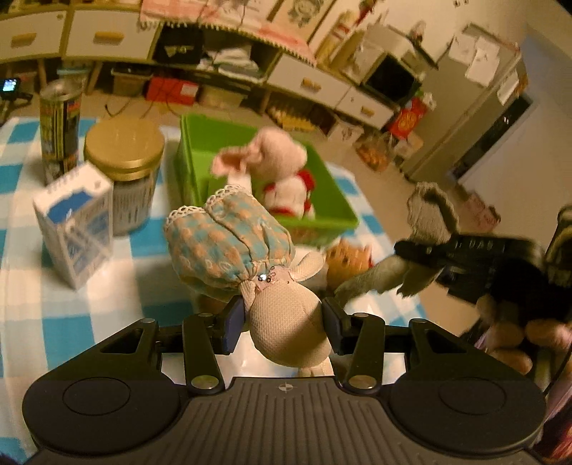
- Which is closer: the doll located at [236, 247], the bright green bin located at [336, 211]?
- the doll
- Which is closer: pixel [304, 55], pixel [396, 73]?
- pixel [304, 55]
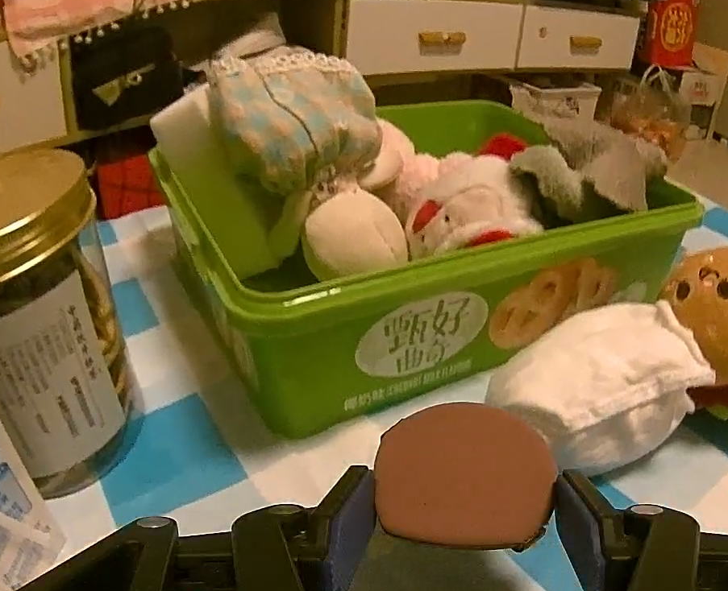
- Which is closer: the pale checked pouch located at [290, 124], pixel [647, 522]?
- pixel [647, 522]
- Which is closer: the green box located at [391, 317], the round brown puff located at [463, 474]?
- the round brown puff
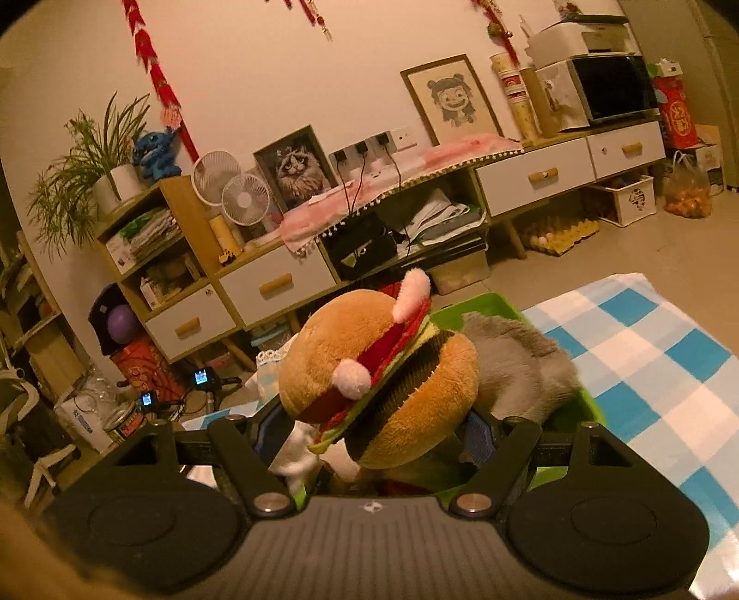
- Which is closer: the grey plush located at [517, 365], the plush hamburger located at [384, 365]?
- the plush hamburger
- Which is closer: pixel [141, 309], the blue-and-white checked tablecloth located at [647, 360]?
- the blue-and-white checked tablecloth located at [647, 360]
